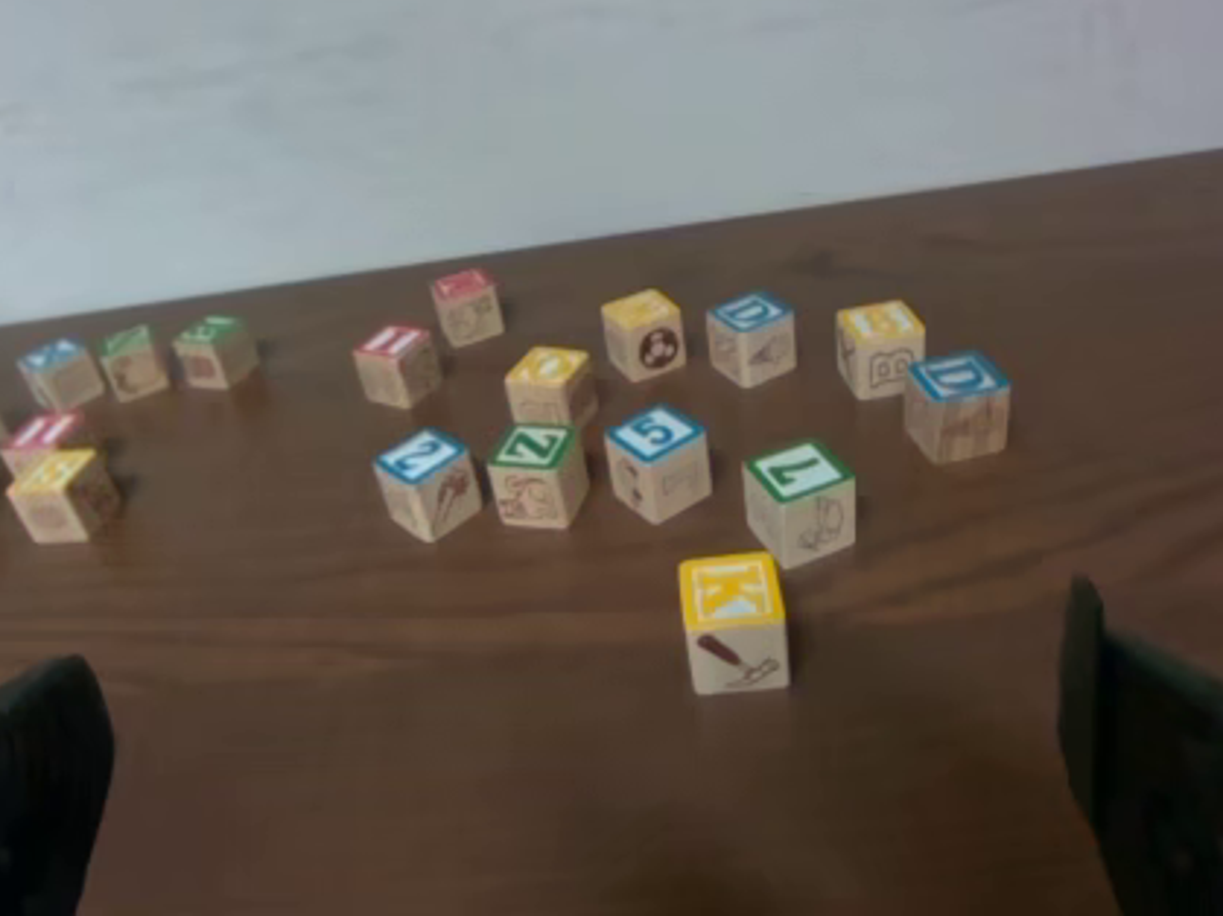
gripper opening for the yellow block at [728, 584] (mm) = 30
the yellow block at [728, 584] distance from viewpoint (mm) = 298
